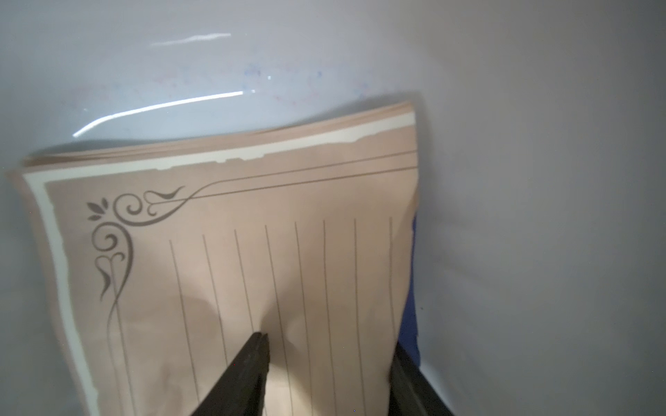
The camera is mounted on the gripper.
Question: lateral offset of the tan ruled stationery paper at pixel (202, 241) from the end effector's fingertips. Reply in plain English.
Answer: Looks like 4.4 cm left.

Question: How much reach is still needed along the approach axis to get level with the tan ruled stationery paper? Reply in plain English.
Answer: Still 0.8 cm.

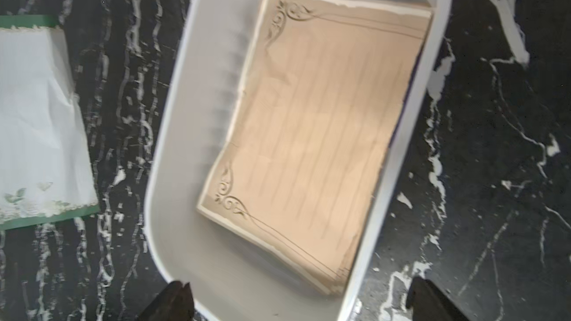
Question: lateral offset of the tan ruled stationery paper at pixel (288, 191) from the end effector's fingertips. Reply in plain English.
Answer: Looks like 1.1 cm left.

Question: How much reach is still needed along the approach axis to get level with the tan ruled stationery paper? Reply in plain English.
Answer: Still 11.8 cm.

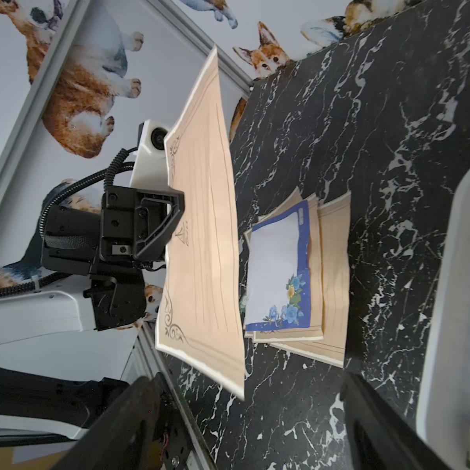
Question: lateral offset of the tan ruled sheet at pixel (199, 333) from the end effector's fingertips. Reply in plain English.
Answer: Looks like 3.7 cm left.

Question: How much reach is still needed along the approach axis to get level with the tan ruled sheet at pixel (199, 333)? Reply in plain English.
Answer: Still 7.7 cm.

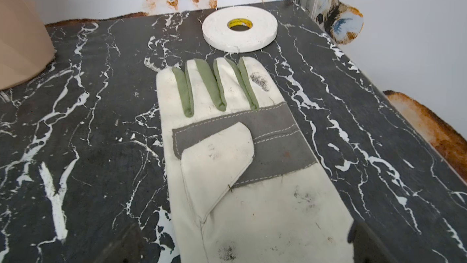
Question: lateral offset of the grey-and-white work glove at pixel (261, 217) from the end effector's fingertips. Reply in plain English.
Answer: Looks like 1.1 cm right.

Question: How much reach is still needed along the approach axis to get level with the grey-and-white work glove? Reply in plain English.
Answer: Still 5.8 cm.

